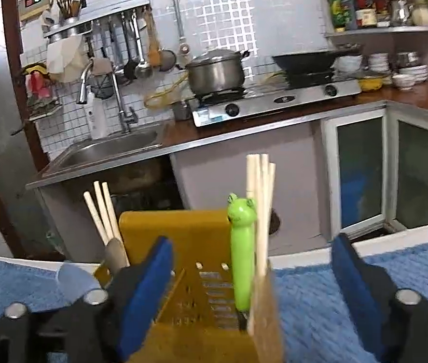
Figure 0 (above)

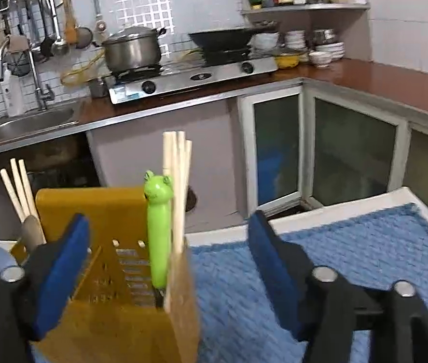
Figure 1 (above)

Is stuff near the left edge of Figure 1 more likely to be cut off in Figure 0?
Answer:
no
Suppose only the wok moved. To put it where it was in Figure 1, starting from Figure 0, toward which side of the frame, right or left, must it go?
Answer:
left
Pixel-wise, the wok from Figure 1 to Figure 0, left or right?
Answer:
right
